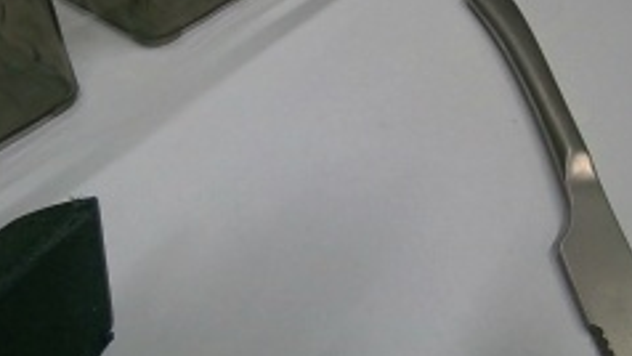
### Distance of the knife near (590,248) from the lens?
The camera is 0.165m from the knife near (590,248).

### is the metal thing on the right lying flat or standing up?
it's lying flat on the surface.

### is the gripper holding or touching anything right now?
no, it doesn't look like anything is being held or touched.

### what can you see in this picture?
a metal knife, a dark green object and two murky grey-green shapes, on a white surface.

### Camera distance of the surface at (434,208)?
Somewhere near 0.179m.

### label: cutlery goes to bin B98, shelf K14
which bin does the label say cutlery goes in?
bin B98

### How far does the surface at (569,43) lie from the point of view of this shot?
Close to 0.240m.

